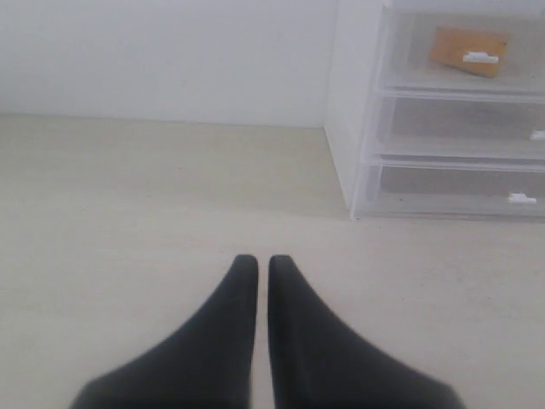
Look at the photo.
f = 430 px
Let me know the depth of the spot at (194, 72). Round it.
About 0.59 metres

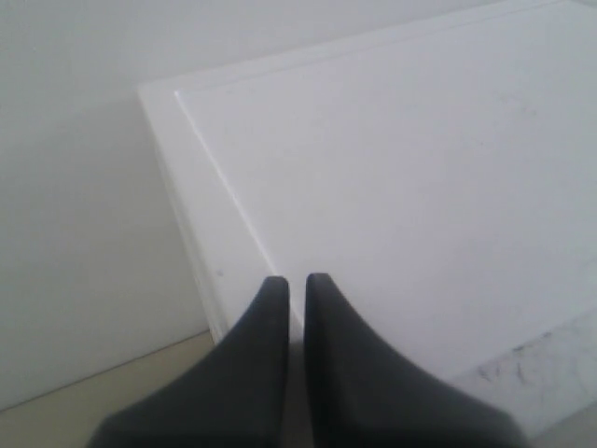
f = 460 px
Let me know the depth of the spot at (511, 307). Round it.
About 0.14 metres

